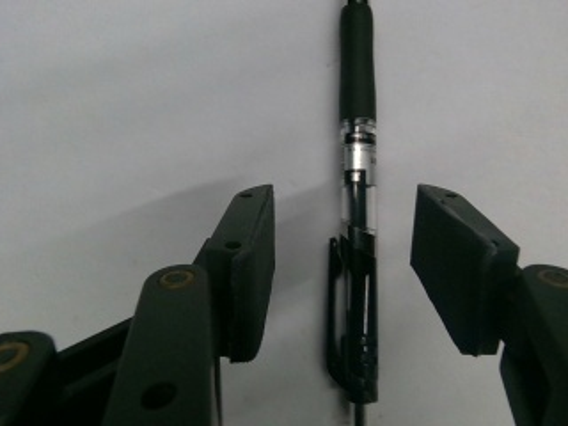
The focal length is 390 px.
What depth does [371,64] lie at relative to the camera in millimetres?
123

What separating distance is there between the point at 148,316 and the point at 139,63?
0.092 meters

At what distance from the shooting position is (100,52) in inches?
4.79

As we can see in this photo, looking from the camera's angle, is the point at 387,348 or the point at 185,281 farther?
the point at 387,348

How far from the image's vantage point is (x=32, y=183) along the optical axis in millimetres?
117

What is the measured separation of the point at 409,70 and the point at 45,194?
12.2 centimetres

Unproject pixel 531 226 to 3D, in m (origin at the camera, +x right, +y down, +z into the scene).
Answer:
(0.090, 0.005, 0.132)

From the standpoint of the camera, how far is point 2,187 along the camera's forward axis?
0.381ft

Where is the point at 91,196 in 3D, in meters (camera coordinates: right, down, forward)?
(-0.056, -0.005, 0.118)

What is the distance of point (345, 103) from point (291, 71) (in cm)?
2.1

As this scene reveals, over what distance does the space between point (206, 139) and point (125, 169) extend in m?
0.026

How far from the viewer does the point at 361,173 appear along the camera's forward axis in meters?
0.119

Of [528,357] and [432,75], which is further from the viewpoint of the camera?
[432,75]

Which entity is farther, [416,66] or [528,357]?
[416,66]

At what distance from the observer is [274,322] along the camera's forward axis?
0.121 m

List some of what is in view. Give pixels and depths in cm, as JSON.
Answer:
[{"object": "pen", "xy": [359, 114], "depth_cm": 11.9}]

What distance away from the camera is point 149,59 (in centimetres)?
12.3

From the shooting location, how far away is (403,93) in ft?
0.428
